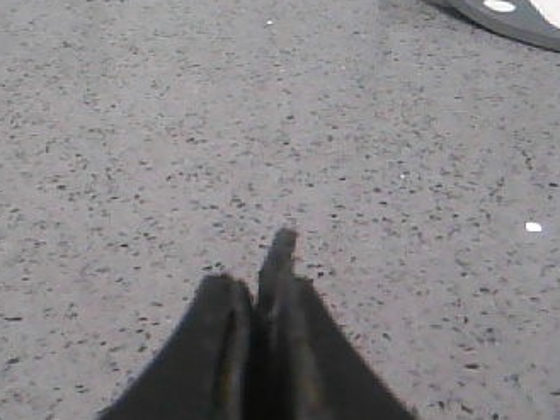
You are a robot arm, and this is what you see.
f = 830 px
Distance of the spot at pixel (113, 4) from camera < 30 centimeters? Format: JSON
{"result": false}

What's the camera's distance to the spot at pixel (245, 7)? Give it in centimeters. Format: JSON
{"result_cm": 40.2}

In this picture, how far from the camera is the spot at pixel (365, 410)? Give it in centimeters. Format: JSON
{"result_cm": 8.2}

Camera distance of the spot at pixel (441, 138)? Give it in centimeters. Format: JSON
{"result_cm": 30.1}

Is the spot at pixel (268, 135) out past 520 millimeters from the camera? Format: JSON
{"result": false}

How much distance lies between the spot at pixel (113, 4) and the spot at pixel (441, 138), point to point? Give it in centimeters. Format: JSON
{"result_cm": 18.3}

